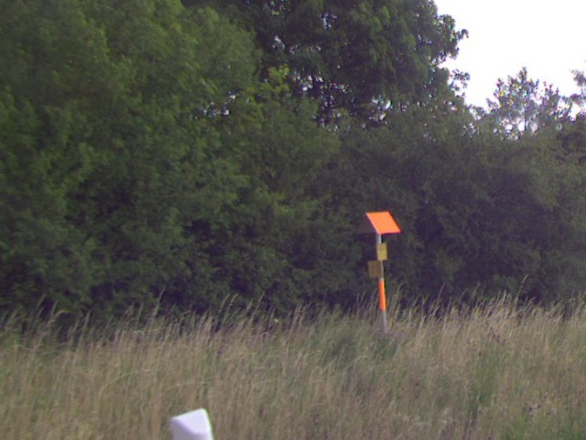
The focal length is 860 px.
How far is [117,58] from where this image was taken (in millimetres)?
12414

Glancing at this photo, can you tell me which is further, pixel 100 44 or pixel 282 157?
pixel 282 157

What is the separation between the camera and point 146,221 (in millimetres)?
13185

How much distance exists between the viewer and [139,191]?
12.4m

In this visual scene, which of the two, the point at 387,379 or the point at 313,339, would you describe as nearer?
the point at 387,379

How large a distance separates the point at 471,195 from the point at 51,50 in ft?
24.2

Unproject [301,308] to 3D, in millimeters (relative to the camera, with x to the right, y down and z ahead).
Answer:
(184, 1452, 14879)

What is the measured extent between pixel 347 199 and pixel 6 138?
632cm

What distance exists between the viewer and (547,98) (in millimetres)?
49126

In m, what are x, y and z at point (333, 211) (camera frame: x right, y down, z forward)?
(0.74, -0.14, 15.46)

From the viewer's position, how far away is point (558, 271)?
17320 millimetres

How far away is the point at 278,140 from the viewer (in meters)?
14.6

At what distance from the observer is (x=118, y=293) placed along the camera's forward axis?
12.7 m

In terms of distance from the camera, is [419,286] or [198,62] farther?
[419,286]

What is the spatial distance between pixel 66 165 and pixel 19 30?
1847 millimetres

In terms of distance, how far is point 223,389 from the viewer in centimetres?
765

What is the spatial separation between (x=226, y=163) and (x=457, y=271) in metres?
6.13

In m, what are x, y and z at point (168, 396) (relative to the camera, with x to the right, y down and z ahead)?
(-1.05, 1.49, 7.87)

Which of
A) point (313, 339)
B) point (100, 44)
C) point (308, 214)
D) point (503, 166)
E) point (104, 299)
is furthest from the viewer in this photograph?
point (308, 214)

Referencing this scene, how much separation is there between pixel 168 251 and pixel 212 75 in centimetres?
283

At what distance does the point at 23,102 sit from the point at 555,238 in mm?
9901

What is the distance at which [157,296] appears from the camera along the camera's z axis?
13.3 meters

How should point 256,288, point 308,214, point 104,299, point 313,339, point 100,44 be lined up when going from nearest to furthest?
point 313,339
point 100,44
point 104,299
point 256,288
point 308,214
